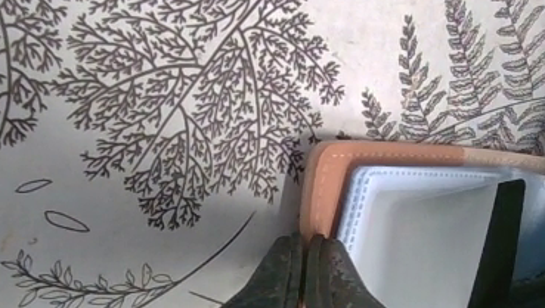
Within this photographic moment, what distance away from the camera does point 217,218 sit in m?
0.139

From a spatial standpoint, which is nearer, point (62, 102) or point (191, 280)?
point (62, 102)

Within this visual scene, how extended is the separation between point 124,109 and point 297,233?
0.048 metres

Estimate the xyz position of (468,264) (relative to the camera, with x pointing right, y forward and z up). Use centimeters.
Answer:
(5.6, 17.7, -3.2)

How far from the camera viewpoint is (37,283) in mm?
121

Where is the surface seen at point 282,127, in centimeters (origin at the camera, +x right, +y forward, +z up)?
(0.3, 14.2, 0.6)

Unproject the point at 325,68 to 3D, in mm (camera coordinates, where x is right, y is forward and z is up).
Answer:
(12, 144, 19)

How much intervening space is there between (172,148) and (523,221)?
11.2 cm

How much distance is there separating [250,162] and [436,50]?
0.196ft

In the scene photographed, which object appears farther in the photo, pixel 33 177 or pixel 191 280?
pixel 191 280

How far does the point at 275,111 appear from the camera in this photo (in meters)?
0.139

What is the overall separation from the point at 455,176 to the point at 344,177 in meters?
0.035

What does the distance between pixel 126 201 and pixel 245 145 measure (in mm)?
28

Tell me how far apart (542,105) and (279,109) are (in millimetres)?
102

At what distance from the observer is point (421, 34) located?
0.158 m

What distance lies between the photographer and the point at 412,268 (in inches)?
6.55

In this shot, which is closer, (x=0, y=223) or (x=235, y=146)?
(x=0, y=223)

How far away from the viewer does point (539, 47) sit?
0.188m

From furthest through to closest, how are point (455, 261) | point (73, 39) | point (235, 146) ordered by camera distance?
point (455, 261) → point (235, 146) → point (73, 39)

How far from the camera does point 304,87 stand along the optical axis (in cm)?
14.2

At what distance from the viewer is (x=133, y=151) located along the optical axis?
0.405 feet

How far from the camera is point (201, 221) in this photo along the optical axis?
13.7 cm

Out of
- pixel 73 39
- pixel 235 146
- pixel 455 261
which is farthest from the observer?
pixel 455 261
